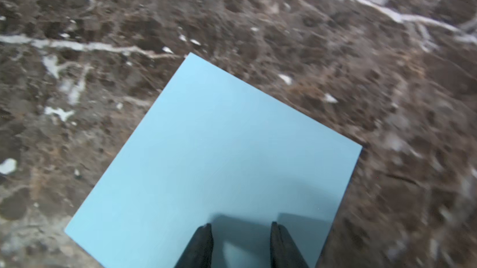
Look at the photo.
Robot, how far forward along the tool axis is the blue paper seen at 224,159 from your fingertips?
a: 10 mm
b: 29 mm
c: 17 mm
b

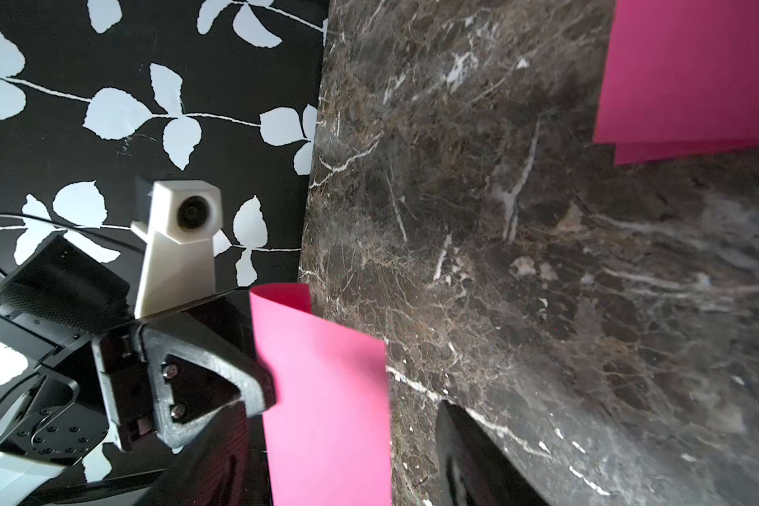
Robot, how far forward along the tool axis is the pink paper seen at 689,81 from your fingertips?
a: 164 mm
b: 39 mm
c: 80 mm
c

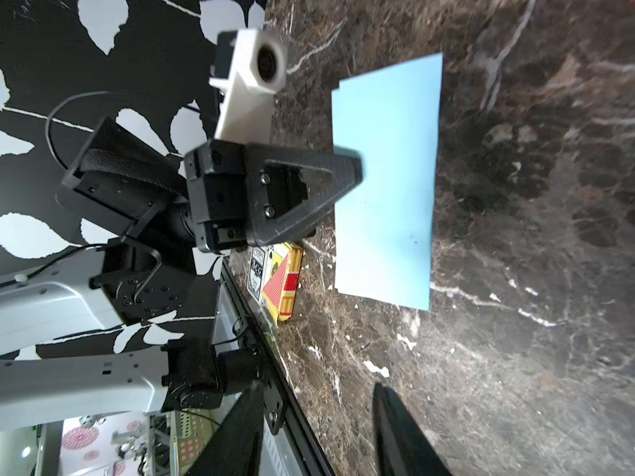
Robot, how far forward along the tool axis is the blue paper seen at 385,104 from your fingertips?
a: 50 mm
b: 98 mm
b

